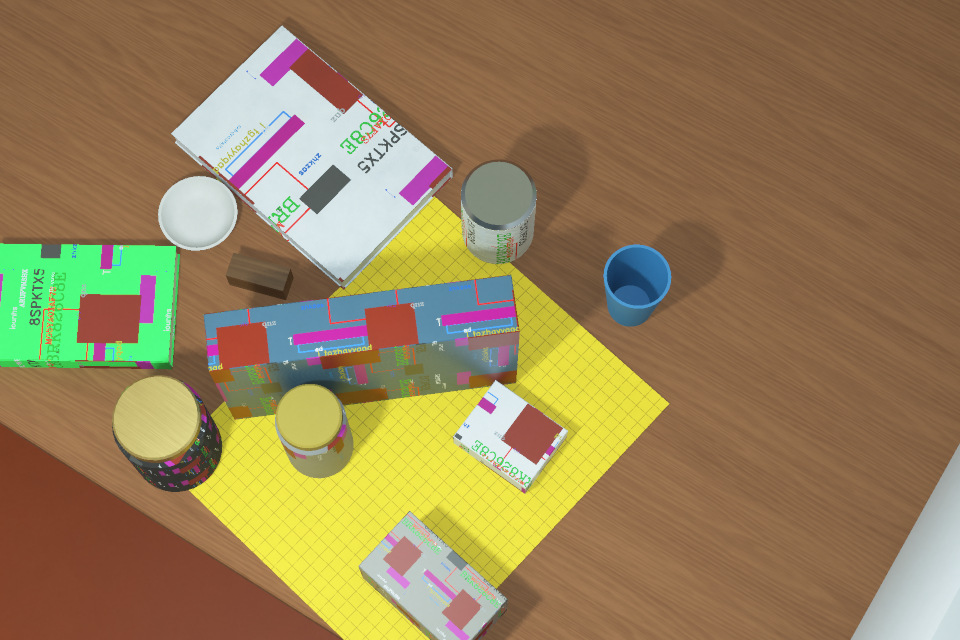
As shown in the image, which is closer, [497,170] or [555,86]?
[497,170]

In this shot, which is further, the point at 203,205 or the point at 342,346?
the point at 203,205

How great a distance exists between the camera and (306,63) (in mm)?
1909

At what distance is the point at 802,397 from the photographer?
183.1 cm

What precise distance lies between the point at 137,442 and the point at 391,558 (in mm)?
259

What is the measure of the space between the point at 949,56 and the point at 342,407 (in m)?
0.761

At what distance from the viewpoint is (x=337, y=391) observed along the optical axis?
5.812 feet

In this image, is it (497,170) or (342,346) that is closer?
(342,346)

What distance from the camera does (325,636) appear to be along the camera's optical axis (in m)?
2.511

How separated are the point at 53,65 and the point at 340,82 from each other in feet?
1.020

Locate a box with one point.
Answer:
(367, 345)

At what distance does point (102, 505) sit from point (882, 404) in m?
1.203

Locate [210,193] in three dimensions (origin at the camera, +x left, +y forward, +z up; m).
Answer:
(0.279, 1.888, 0.131)

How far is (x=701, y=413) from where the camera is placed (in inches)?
71.89

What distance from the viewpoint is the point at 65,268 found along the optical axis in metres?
1.844

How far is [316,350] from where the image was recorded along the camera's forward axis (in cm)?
165.4

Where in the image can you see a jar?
(166,433)

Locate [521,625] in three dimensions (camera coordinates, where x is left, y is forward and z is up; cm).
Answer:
(-4.0, 176.4, -29.6)

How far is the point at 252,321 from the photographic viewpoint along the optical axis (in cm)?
166.2
